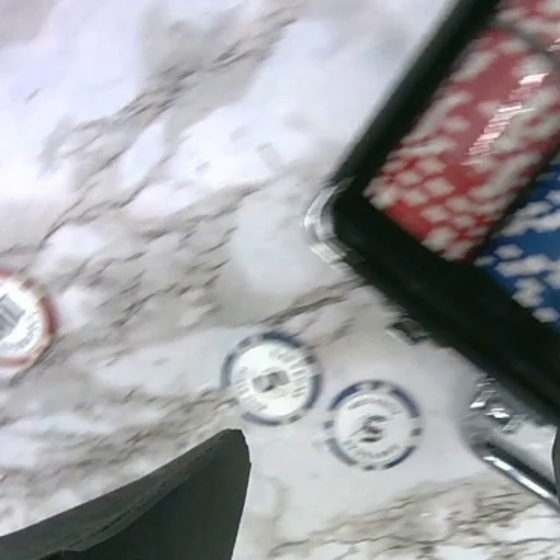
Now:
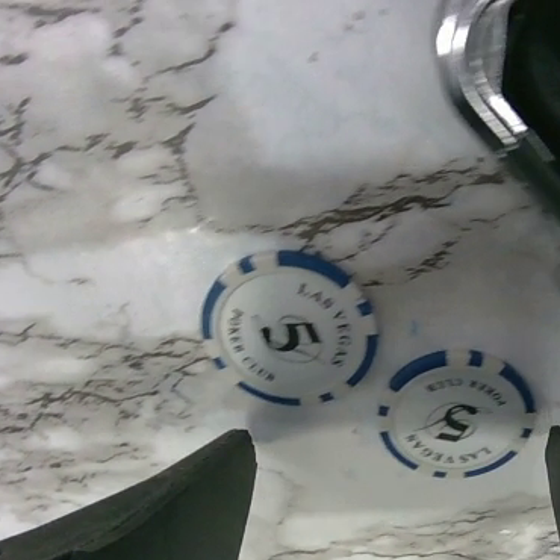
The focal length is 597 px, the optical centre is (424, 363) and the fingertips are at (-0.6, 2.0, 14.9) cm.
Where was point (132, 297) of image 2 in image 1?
[186, 368]
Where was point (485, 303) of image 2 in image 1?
[375, 351]
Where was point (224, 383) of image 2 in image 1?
[236, 416]
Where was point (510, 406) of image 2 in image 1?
[403, 414]
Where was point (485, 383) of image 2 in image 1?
[384, 400]
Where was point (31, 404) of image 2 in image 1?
[127, 443]
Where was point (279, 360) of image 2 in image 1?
[264, 398]
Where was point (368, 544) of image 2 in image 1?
[335, 532]
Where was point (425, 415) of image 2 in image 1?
[353, 425]
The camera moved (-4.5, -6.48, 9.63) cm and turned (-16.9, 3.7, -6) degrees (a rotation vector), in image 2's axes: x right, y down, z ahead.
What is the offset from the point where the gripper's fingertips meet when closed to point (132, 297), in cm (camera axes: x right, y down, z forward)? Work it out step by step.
Match in image 1: (186, 368)
Lens distortion: small
Without the rotation = (186, 368) rotated by (16.9, -3.7, 6) degrees = (137, 155)
Parallax in y = 155 - 297 = -142 px
Pixels from centre = 155 - 363 = -208 px
Depth = (focal length × move down - pixels from centre × move ahead) / parallax = (597 × (-6.48) - (-208) × 9.63) / (-142) = (-3868.56 - (-2003.04)) / (-142) = -1865.52 / (-142) = 13.1 cm
Right of the camera = (x - centre x) × depth / focal length = (132 - 424) × 13.1 / 597 = -6.4 cm
Down from the camera = (y - centre y) × depth / focal length = (297 - 363) × 13.1 / 597 = -1.4 cm
Offset = (right, down, depth) - fingertips = (-6.4, -1.4, 13.1) - (-0.6, 2.0, 14.9) = (-5.8, -3.4, -1.8) cm
Between the fingers? no
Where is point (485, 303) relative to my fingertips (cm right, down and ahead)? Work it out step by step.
Match in image 1: (375, 351)
Lens distortion: small
Without the rotation = (375, 351) rotated by (16.9, -3.7, 6) degrees = (343, 160)
Parallax in y = 160 - 303 = -143 px
Pixels from centre = 160 - 363 = -203 px
Depth = (focal length × move down - pixels from centre × move ahead) / parallax = (597 × (-6.48) - (-203) × 9.63) / (-143) = (-3868.56 - (-1954.89)) / (-143) = -1913.67 / (-143) = 13.4 cm
Right of the camera = (x - centre x) × depth / focal length = (485 - 424) × 13.4 / 597 = 1.4 cm
Down from the camera = (y - centre y) × depth / focal length = (303 - 363) × 13.4 / 597 = -1.3 cm
Offset = (right, down, depth) - fingertips = (1.4, -1.3, 13.4) - (-0.6, 2.0, 14.9) = (2.0, -3.3, -1.5) cm
Between the fingers? no
